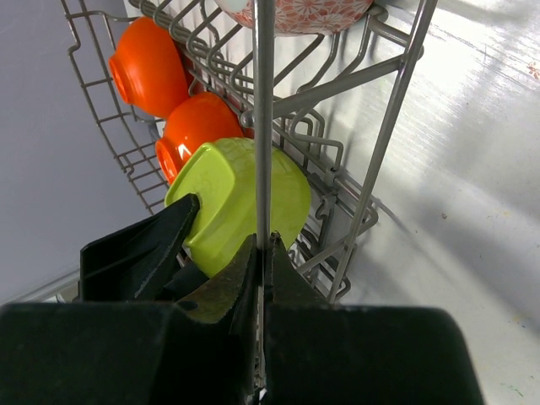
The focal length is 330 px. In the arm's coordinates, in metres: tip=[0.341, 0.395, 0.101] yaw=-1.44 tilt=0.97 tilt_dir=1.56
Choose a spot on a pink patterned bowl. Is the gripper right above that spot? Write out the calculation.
Pink patterned bowl: at (299, 17)
Going straight down, the gripper lands at: (389, 176)
Error right in the image ≈ -0.034 m
Error up in the image ≈ 0.078 m
Image right, in the arm's axes = (cos(yaw), sin(yaw)) = (cos(-1.44), sin(-1.44)) = (0.130, -0.991)
Image up, in the arm's axes = (-sin(yaw), cos(yaw)) = (0.991, 0.130)
Move = error right · image right + error up · image up = -0.034 · (0.130, -0.991) + 0.078 · (0.991, 0.130) = (0.073, 0.044) m
New position = tip + move = (0.341, 0.395) + (0.073, 0.044) = (0.414, 0.439) m
Distance to move = √(0.073² + 0.044²) = 0.085 m
Lined up (within 0.02 m)? 0.085 ≥ 0.02, so no
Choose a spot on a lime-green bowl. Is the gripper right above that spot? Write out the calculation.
Lime-green bowl: at (218, 173)
Going straight down, the gripper lands at: (389, 176)
Error right in the image ≈ -0.076 m
Error up in the image ≈ -0.016 m
Image right, in the arm's axes = (cos(yaw), sin(yaw)) = (cos(-1.44), sin(-1.44)) = (0.130, -0.991)
Image up, in the arm's axes = (-sin(yaw), cos(yaw)) = (0.991, 0.130)
Move = error right · image right + error up · image up = -0.076 · (0.130, -0.991) + (-0.016) · (0.991, 0.130) = (-0.026, 0.073) m
New position = tip + move = (0.341, 0.395) + (-0.026, 0.073) = (0.315, 0.468) m
Distance to move = √((-0.026)² + 0.073²) = 0.077 m
Lined up (within 0.02 m)? 0.077 ≥ 0.02, so no
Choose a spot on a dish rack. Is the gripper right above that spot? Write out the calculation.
Dish rack: at (220, 72)
Going straight down, the gripper lands at: (389, 176)
Error right in the image ≈ -0.178 m
Error up in the image ≈ 0.001 m
Image right, in the arm's axes = (cos(yaw), sin(yaw)) = (cos(-1.44), sin(-1.44)) = (0.130, -0.991)
Image up, in the arm's axes = (-sin(yaw), cos(yaw)) = (0.991, 0.130)
Move = error right · image right + error up · image up = -0.178 · (0.130, -0.991) + 0.001 · (0.991, 0.130) = (-0.022, 0.177) m
New position = tip + move = (0.341, 0.395) + (-0.022, 0.177) = (0.319, 0.572) m
Distance to move = √((-0.022)² + 0.177²) = 0.178 m
Lined up (within 0.02 m)? 0.178 ≥ 0.02, so no
